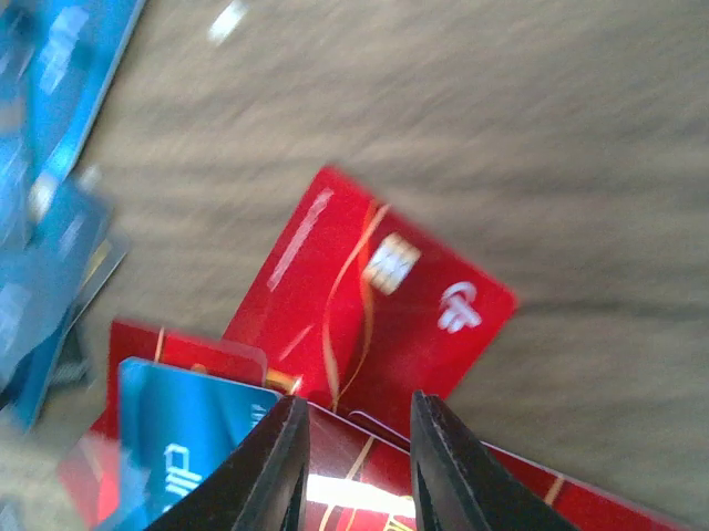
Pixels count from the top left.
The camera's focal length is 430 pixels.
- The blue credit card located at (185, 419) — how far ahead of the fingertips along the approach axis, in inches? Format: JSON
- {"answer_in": 0.7}
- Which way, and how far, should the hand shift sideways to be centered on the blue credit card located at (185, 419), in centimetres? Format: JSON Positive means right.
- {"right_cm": -4.8}
